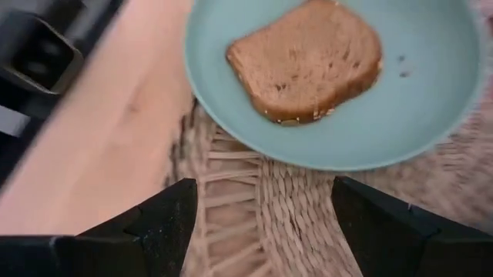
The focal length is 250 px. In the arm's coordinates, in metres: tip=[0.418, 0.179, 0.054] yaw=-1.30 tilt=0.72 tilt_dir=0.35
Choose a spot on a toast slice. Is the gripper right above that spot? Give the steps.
Toast slice: at (309, 57)
Going straight down, the gripper lands at: (266, 199)
Offset right in the picture: about 0.033 m
Offset up in the picture: about 0.097 m
Picture right, in the arm's axes = (cos(yaw), sin(yaw)) = (cos(-1.30), sin(-1.30)) = (0.267, -0.964)
Picture up, in the arm's axes = (-sin(yaw), cos(yaw)) = (0.964, 0.267)
Move = offset right * picture right + offset up * picture up = 0.033 * (0.267, -0.964) + 0.097 * (0.964, 0.267) = (0.102, -0.006) m
Target = tip + move = (0.418, 0.179) + (0.102, -0.006) = (0.520, 0.173) m
Length of the move = sqrt(0.102^2 + (-0.006)^2) = 0.102 m
Lined up (within 0.02 m)? 0.102 >= 0.02, so no
